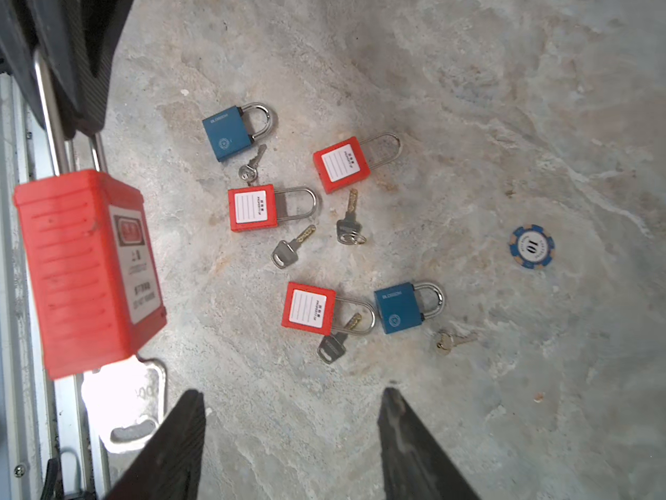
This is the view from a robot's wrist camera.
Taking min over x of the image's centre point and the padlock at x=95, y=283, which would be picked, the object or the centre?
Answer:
the object
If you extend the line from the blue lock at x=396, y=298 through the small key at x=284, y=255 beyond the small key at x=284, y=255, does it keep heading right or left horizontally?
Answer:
left
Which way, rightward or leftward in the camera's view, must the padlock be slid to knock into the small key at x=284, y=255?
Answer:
rightward
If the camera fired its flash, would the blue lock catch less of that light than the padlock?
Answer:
yes
